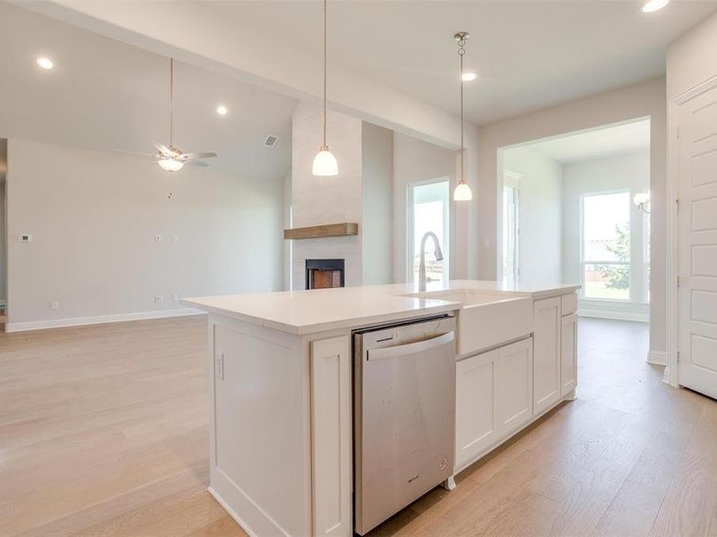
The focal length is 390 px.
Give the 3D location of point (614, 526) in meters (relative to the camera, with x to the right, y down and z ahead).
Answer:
(1.06, 1.07, 1.59)

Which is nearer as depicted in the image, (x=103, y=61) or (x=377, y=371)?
(x=377, y=371)

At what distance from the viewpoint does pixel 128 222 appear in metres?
7.08

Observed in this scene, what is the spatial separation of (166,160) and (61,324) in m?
3.62

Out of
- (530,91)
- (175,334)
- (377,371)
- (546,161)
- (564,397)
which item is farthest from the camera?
(546,161)

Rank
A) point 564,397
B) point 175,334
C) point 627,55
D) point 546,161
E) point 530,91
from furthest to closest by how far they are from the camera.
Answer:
point 546,161 → point 175,334 → point 530,91 → point 627,55 → point 564,397

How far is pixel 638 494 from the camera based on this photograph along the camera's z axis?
1794 millimetres

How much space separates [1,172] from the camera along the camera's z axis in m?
7.78

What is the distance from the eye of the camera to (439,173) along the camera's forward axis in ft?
18.9

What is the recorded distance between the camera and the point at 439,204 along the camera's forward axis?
19.6 ft

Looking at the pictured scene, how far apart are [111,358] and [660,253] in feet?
19.8

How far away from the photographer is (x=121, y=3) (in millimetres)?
2427

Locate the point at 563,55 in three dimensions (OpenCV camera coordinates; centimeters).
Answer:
(184, -192, 346)

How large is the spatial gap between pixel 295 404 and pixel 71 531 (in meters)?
1.19

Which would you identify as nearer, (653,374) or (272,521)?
(272,521)

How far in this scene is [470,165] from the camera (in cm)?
516

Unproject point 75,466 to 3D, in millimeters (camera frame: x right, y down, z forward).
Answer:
(-1540, 1085, 2208)

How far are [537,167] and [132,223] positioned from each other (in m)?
7.31

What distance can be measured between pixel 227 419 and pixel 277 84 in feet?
8.59

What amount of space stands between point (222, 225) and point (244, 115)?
8.36 feet

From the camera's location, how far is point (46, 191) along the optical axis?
249 inches

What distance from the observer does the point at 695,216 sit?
3020 millimetres

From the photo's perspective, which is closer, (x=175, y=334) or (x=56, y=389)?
(x=56, y=389)
